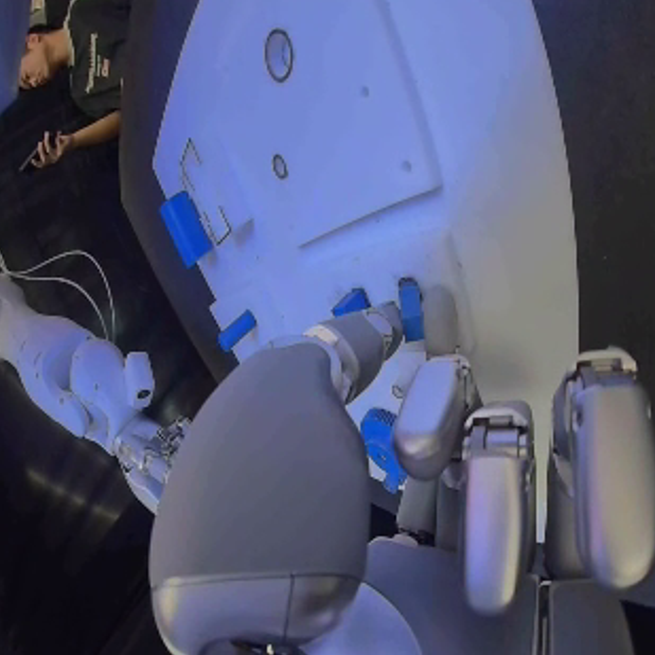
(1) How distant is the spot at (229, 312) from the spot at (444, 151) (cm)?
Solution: 27.6 cm.
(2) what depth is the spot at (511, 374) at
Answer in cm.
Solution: 13.2 cm.
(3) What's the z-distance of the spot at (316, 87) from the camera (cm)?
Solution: 12.7 cm.
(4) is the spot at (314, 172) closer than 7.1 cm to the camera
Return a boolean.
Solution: False
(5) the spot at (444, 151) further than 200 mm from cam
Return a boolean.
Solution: False
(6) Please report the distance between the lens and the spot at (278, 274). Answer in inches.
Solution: 9.4 in.
